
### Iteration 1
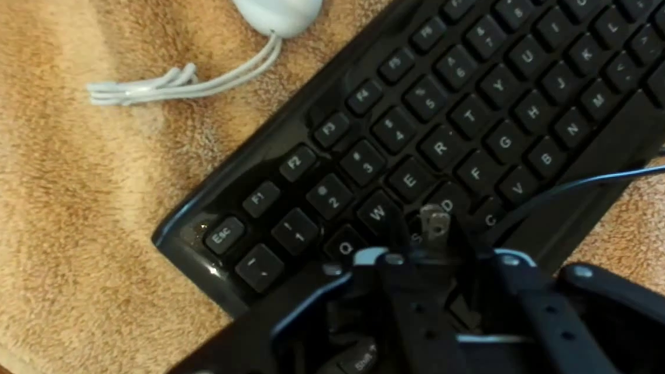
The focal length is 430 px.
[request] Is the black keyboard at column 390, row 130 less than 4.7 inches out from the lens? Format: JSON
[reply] {"answer": false}
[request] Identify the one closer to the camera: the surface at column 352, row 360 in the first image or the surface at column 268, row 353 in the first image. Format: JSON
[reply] {"answer": "surface at column 268, row 353 in the first image"}

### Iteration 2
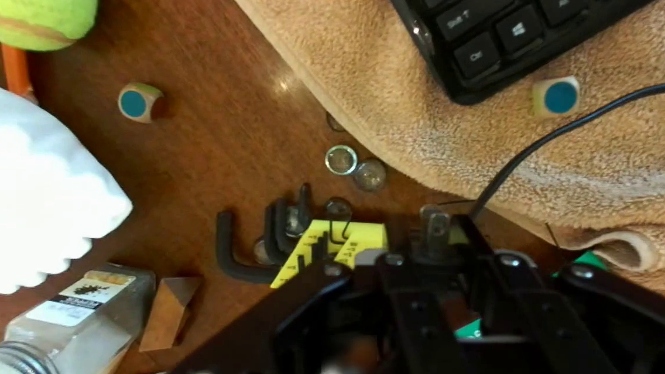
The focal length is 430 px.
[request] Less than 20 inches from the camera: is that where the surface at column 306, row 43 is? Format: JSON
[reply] {"answer": true}
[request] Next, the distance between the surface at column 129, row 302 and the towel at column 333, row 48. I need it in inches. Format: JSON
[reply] {"answer_in": 8.2}
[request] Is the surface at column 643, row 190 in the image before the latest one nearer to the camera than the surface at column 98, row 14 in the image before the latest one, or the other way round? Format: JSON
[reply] {"answer": "surface at column 98, row 14 in the image before the latest one"}

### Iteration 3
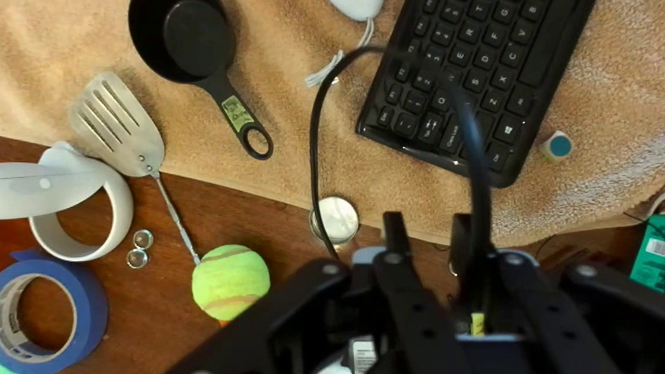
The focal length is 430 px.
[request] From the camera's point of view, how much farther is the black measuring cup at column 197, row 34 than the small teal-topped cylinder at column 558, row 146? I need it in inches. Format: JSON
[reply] {"answer_in": 2.3}
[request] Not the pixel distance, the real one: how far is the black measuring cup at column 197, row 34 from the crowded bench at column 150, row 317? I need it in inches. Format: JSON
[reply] {"answer_in": 10.6}
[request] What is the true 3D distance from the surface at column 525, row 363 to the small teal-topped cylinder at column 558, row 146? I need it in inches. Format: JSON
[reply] {"answer_in": 11.3}
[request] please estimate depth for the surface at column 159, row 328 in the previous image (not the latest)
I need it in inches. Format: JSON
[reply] {"answer_in": 11.7}
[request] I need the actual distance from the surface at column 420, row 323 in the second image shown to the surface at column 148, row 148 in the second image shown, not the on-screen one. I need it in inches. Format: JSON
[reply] {"answer_in": 9.8}
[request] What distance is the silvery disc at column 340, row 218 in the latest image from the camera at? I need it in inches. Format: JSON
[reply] {"answer_in": 14.9}
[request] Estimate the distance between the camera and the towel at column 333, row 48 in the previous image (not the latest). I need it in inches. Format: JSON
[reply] {"answer_in": 9.7}
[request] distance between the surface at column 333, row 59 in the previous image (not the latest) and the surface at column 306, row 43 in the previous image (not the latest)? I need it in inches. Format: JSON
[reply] {"answer_in": 0.7}
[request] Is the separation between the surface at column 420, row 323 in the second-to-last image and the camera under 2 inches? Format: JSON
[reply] {"answer": false}
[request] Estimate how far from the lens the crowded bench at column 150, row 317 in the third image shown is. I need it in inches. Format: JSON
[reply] {"answer_in": 16.4}
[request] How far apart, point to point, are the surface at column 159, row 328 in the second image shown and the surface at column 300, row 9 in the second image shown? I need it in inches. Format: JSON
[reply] {"answer_in": 9.0}
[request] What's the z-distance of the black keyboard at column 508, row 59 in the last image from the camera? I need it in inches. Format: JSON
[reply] {"answer_in": 13.2}
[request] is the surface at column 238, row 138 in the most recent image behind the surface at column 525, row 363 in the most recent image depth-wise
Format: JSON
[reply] {"answer": true}
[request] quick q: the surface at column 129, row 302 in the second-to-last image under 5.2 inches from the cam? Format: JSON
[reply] {"answer": false}
